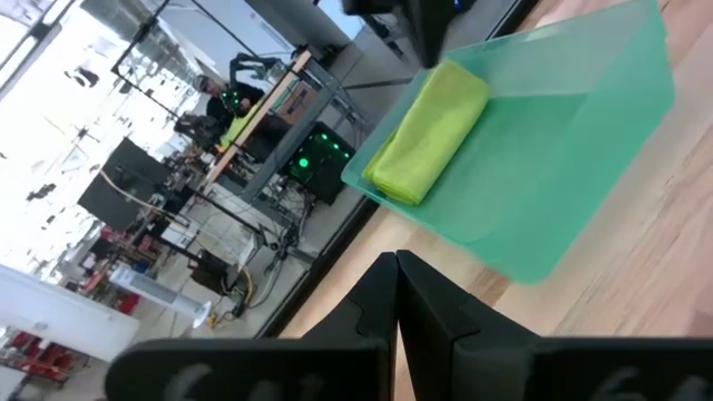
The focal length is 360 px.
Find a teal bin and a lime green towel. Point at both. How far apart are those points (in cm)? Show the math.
Teal bin: pixel (575, 74), depth ~ 29.2 cm
Lime green towel: pixel (407, 165), depth ~ 38.9 cm
Gap across the image ~ 14.1 cm
Depth gap = 38.9 - 29.2 = 9.7 cm
Straight-line distance = sqrt(gap across the image**2 + depth gap**2) = sqrt(14.1**2 + 9.7**2) = 17.1 cm
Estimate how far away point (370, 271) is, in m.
0.090
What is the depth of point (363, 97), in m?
3.574
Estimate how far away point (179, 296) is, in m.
3.382
